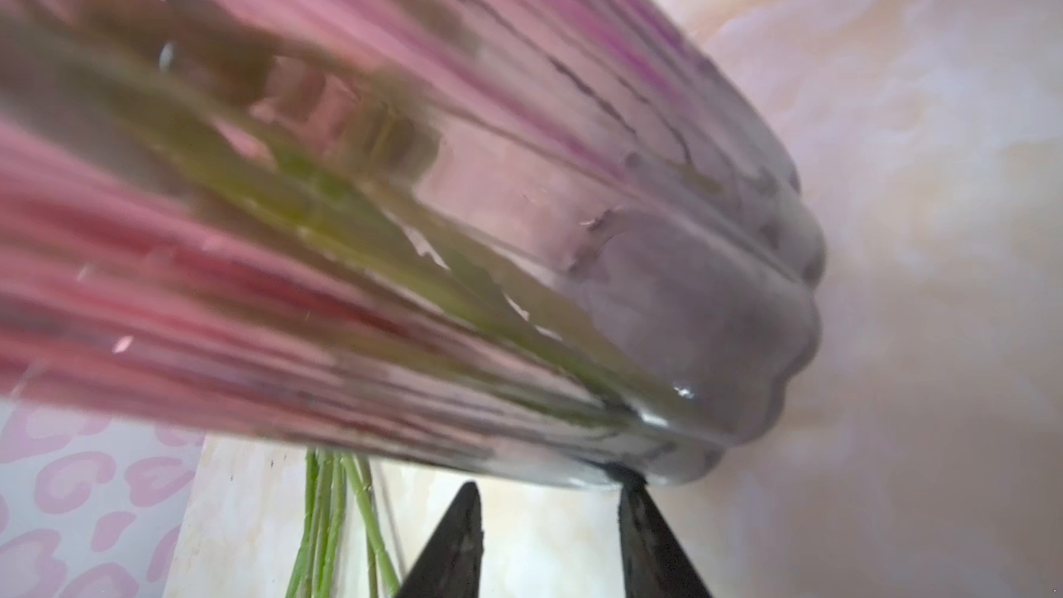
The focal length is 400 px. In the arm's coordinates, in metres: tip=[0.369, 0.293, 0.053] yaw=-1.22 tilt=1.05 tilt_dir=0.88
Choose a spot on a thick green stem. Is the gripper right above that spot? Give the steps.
Thick green stem: at (357, 484)
Going straight down, the gripper lands at: (634, 488)
Offset right in the picture ≈ -0.164 m
Offset up in the picture ≈ -0.005 m
Picture right, in the arm's axes = (cos(yaw), sin(yaw)) = (cos(-1.22), sin(-1.22)) = (0.344, -0.939)
Picture up, in the arm's axes = (-sin(yaw), cos(yaw)) = (0.939, 0.344)
Move = offset right × picture right + offset up × picture up = -0.164 × (0.344, -0.939) + (-0.005) × (0.939, 0.344) = (-0.061, 0.152) m
Goal = tip + move = (0.369, 0.293) + (-0.061, 0.152) = (0.308, 0.445) m
Distance to move = √((-0.061)² + 0.152²) = 0.164 m
Lined up (within 0.02 m)? 0.164 ≥ 0.02, so no
